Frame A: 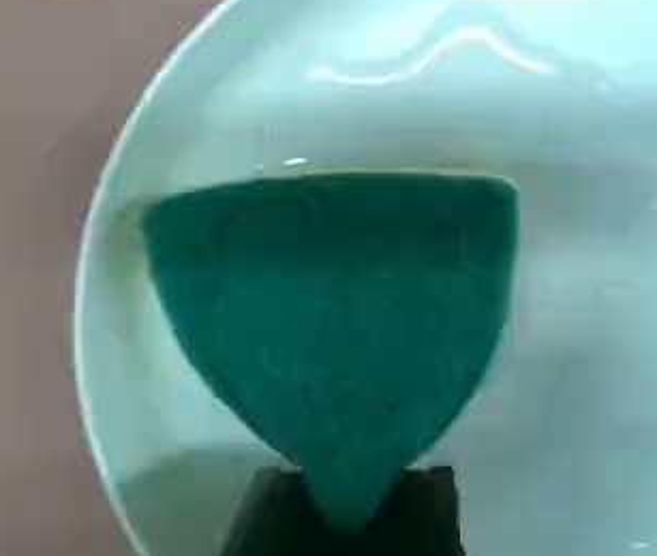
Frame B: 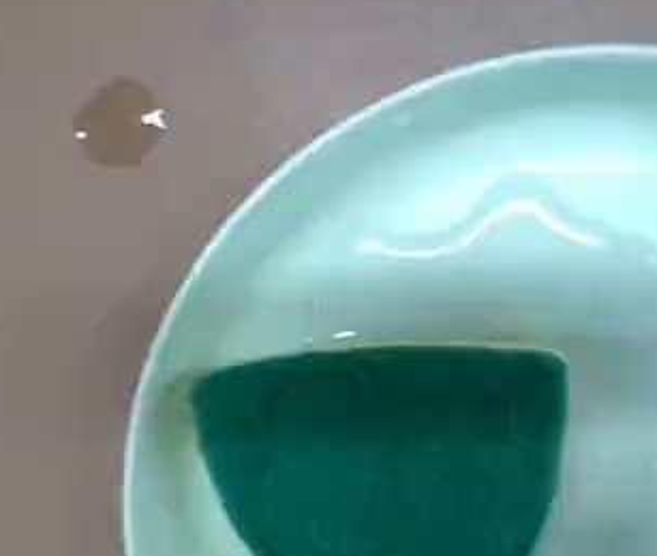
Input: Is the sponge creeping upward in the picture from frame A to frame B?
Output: no
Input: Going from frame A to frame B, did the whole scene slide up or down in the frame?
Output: down
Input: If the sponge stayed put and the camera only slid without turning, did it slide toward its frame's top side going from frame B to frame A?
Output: no
